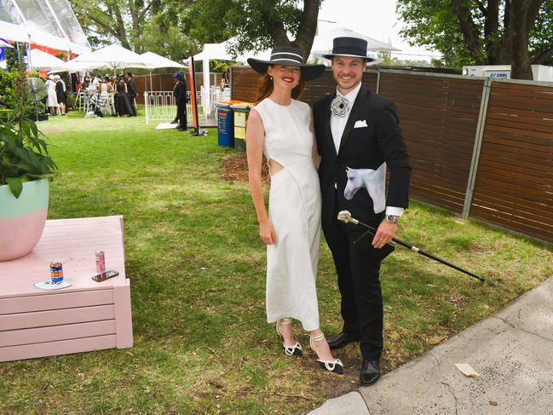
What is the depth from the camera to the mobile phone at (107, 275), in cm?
346.3
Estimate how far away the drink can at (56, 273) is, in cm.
333.4
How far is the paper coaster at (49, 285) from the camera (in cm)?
331.4
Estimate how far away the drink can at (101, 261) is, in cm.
352.3
